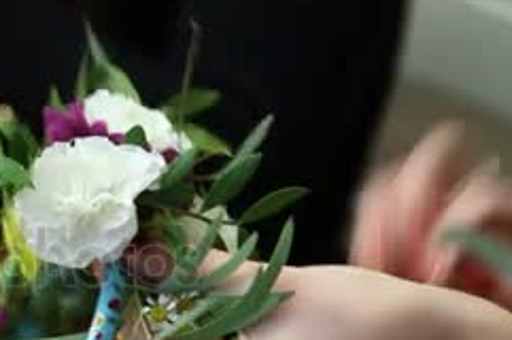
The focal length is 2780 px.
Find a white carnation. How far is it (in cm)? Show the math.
Position in the image: (86, 200)
Opposite edges: (30, 247), (143, 149)
Span in the image = sqrt((143 - 30)^2 + (247 - 149)^2) = 150 px
Actual span: about 4.9 cm
Depth = focal length * actual span / span in the image = 2780 * 4.9 / 150 = 90.8 cm
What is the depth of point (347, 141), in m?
1.686
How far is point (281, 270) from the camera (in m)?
0.918
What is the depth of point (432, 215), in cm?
93.1
